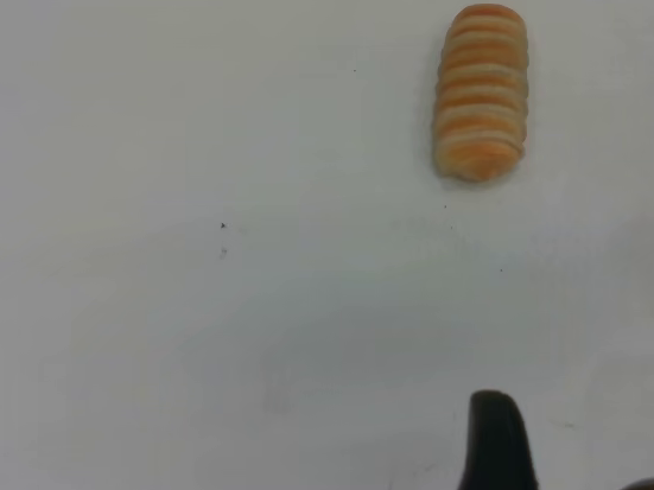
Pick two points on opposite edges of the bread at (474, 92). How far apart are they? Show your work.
Actual span ≈ 6.5 cm
Edge pixels: (436, 90), (527, 95)
Span in the image = sqrt((527 - 436)^2 + (95 - 90)^2) = 91 px
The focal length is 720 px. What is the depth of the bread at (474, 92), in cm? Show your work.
Distance from the camera = focal length * actual span / span in the image = 720 * 6.5 / 91 = 51.4 cm
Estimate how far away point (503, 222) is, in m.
0.502
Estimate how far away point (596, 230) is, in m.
0.497
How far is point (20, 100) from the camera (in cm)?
56.3
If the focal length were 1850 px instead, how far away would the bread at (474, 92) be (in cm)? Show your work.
Distance from the camera = focal length * actual span / span in the image = 1850 * 6.5 / 91 = 132.1 cm
